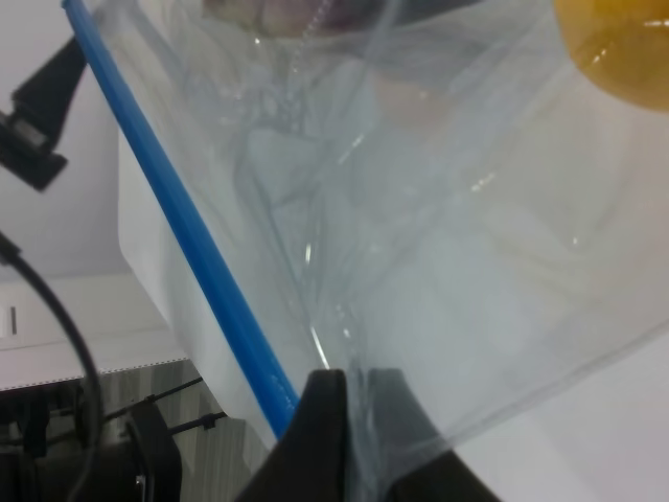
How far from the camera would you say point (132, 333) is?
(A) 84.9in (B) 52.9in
(B) 52.9in
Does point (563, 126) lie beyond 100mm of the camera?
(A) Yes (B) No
(A) Yes
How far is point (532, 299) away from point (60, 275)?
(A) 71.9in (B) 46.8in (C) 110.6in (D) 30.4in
(D) 30.4in
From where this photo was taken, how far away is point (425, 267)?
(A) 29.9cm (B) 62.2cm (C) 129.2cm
(A) 29.9cm
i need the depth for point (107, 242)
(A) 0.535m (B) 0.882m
(B) 0.882m
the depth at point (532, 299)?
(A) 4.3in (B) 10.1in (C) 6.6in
(B) 10.1in
